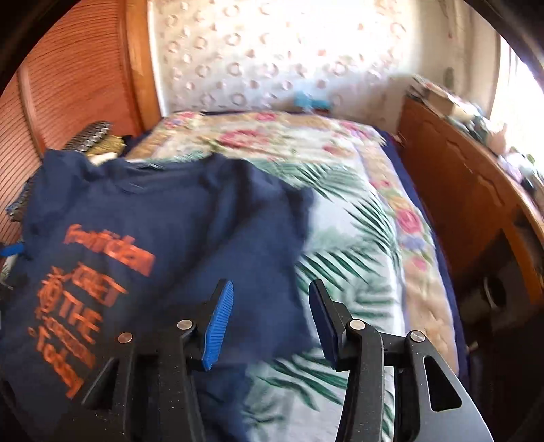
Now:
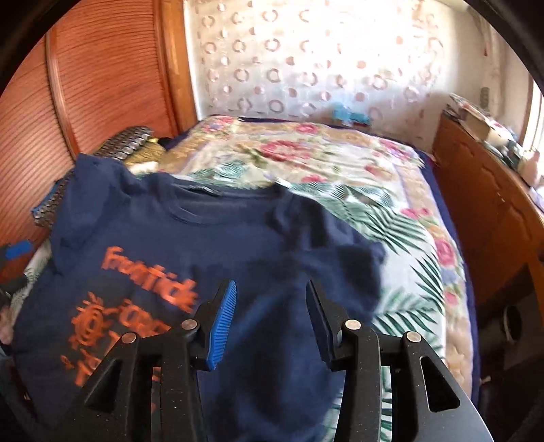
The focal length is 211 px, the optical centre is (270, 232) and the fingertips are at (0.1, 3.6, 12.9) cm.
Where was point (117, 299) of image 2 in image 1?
[73, 265]
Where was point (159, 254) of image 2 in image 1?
[111, 224]
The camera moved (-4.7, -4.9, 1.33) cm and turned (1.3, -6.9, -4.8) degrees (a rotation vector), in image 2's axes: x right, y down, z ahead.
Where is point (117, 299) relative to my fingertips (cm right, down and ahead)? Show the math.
Match in image 1: (73, 265)
Lens distortion: too large to triangulate
Depth ≈ 17.9 cm
Right of the camera ≈ -16.9 cm
Down from the camera ≈ 7.3 cm
From the fingertips = (right, down, depth) − fingertips = (-16.9, 7.3, 17.9) − (0.1, 3.6, 12.9) = (-17.0, 3.7, 5.0) cm
Would closing now pinch that exact spot? no
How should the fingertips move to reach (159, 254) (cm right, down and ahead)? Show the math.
Match in image 1: (111, 224)
Lens distortion: too large to triangulate
Depth ≈ 22.0 cm
Right of the camera ≈ -12.9 cm
Down from the camera ≈ 2.6 cm
From the fingertips = (right, down, depth) − fingertips = (-12.9, 2.6, 22.0) − (0.1, 3.6, 12.9) = (-13.0, -1.0, 9.1) cm
Would closing now pinch that exact spot? no
